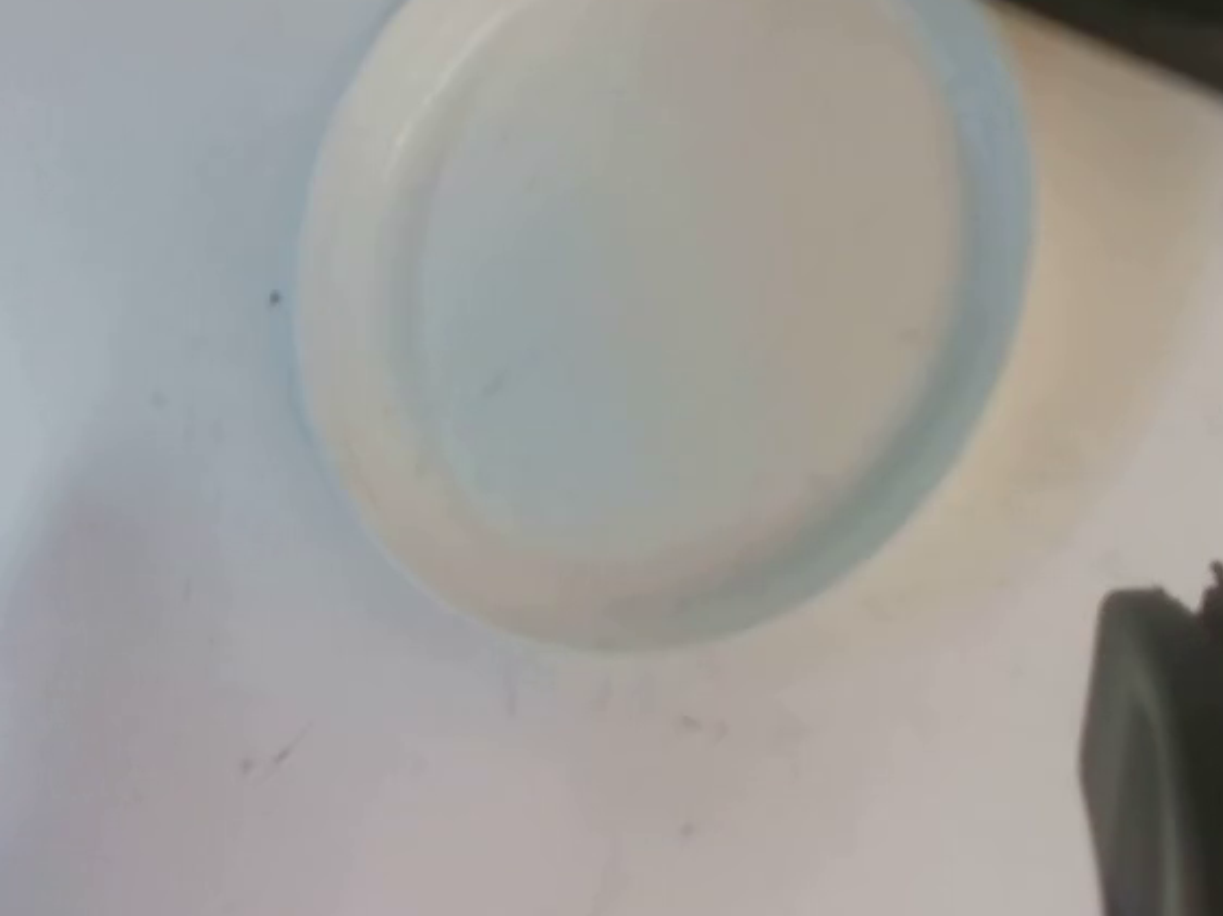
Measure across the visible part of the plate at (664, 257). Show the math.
True span ≈ 19.3 cm
Edge pixels: (299, 274), (1026, 274)
Span in the image = 1026 − 299 = 727 px
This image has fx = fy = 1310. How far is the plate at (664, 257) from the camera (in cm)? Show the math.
Distance from the camera = focal length × true span / span in the image = 1310 × 19.3 / 727 = 34.8 cm
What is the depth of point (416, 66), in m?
0.364
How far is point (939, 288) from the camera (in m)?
0.309
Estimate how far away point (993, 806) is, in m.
0.290
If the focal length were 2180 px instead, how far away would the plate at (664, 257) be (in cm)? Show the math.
Distance from the camera = focal length × true span / span in the image = 2180 × 19.3 / 727 = 57.9 cm
